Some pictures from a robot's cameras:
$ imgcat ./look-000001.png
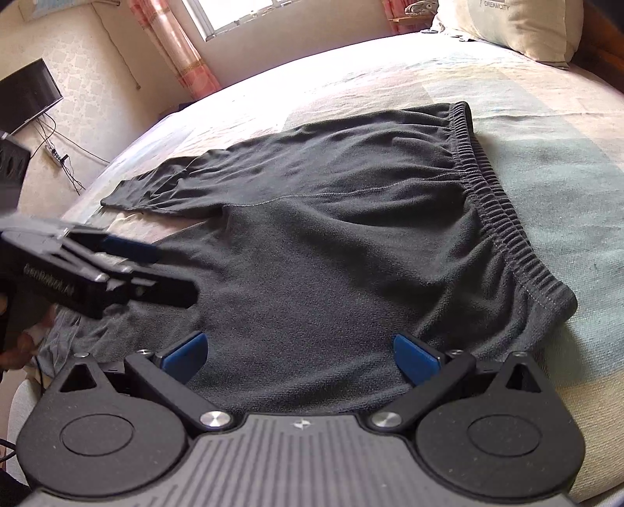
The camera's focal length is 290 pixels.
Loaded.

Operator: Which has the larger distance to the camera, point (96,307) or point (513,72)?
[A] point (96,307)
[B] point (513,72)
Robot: B
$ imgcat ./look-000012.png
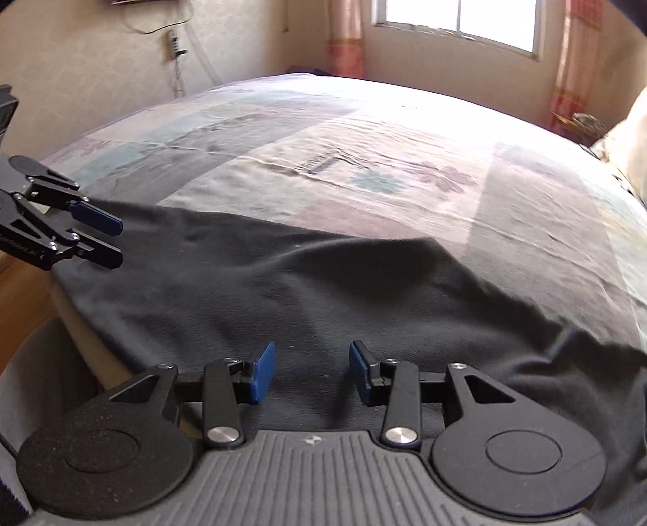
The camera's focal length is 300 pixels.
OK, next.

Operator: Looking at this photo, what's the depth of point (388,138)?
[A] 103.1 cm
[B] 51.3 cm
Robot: B
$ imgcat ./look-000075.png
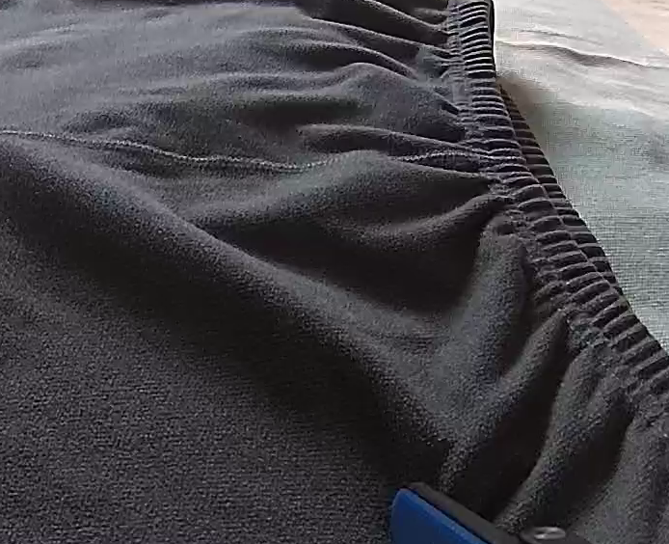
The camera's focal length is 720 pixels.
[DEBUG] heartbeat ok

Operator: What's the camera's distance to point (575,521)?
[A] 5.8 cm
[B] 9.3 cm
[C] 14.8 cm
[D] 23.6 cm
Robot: C
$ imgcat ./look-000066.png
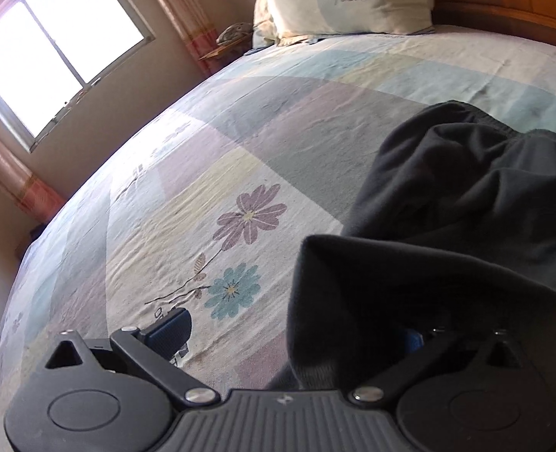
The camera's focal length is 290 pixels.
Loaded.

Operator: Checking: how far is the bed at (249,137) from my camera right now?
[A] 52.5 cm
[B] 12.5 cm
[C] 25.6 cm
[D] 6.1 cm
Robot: A
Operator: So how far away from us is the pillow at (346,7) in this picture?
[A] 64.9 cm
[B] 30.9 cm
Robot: A
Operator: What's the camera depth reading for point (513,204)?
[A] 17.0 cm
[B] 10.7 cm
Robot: A
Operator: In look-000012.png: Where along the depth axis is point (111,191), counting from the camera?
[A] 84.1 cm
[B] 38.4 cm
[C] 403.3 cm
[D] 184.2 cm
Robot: B
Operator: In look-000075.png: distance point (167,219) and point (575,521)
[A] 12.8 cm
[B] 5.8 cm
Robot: A
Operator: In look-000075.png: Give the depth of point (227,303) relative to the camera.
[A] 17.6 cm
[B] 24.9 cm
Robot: A
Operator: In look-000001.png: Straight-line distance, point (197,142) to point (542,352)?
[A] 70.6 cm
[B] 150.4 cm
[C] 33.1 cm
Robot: A
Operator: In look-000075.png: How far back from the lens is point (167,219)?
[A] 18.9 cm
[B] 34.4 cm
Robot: A
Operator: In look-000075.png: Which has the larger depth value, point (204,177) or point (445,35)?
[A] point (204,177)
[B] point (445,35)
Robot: B
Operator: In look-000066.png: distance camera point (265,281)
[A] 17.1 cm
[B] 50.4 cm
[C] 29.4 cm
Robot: C
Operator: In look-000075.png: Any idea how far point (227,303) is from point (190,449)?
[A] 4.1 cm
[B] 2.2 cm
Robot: A
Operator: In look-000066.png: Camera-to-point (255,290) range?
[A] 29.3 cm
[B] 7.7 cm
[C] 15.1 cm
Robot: A
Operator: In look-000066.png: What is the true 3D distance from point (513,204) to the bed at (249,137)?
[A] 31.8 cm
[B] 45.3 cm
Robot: B
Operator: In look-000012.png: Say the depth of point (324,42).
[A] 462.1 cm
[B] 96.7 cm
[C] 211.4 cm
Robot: C
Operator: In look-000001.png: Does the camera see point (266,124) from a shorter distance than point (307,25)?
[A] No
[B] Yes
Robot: B
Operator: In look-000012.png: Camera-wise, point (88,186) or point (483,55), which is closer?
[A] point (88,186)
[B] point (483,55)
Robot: A
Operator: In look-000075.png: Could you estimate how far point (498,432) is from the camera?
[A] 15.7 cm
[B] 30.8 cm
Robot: A
